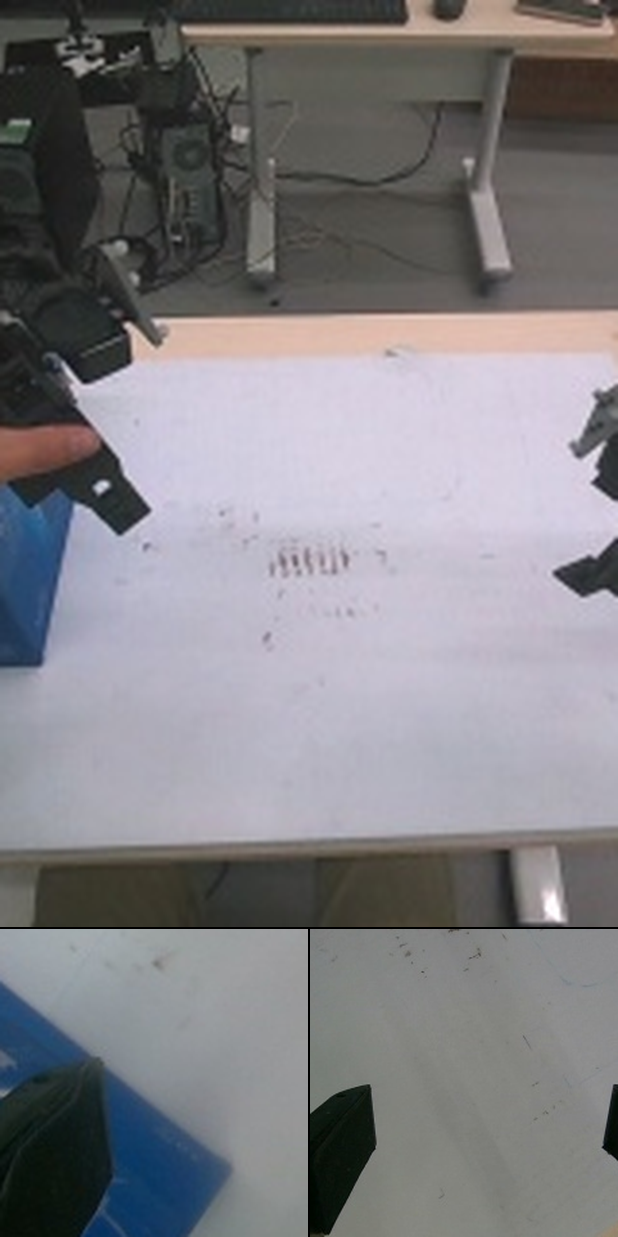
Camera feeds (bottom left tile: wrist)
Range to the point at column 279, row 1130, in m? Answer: 0.341 m
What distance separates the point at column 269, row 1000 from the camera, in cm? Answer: 33.4 cm
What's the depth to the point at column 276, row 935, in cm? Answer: 32.8 cm
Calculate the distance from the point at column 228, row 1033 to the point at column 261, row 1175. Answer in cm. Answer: 9.4 cm
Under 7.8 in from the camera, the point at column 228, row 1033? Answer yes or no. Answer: No
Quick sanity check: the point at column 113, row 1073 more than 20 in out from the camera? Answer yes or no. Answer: No
